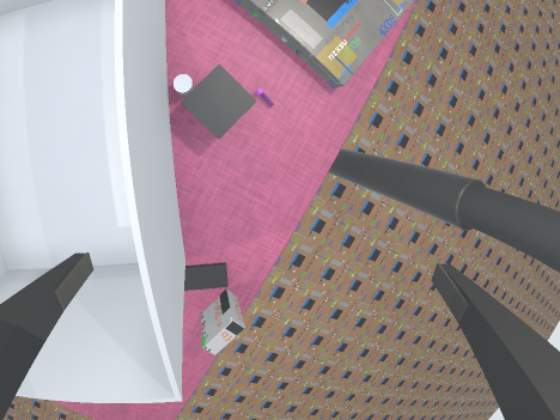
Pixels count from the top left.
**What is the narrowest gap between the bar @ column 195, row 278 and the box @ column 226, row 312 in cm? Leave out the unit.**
0.6

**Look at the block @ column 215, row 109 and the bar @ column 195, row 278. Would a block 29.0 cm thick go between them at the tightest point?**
No.

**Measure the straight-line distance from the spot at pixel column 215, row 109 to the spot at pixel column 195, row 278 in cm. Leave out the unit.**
21.6

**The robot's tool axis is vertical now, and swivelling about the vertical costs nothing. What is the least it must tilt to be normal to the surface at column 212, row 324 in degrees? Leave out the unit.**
90

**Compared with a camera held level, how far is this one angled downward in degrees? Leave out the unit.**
69

